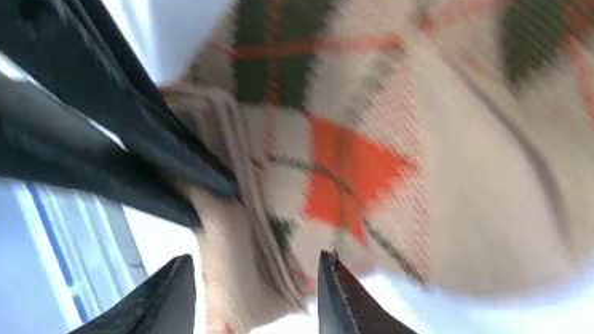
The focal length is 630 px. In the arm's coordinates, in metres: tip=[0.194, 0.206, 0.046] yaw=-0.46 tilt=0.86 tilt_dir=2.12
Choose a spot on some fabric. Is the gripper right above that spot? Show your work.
Fabric: pixel (443, 79)
Going straight down, the gripper lands at: (330, 228)
Error right in the picture ≈ 0.030 m
Error up in the picture ≈ 0.047 m
Picture right, in the arm's axes = (cos(yaw), sin(yaw)) = (cos(-0.46), sin(-0.46)) = (0.896, -0.444)
Picture up, in the arm's axes = (-sin(yaw), cos(yaw)) = (0.444, 0.896)
Move = error right × picture right + error up × picture up = 0.030 × (0.896, -0.444) + 0.047 × (0.444, 0.896) = (0.048, 0.029) m
New position = tip + move = (0.194, 0.206) + (0.048, 0.029) = (0.242, 0.235) m
Length of the move = √(0.048² + 0.029²) = 0.056 m
Lined up (within 0.02 m)? 0.056 ≥ 0.02, so no
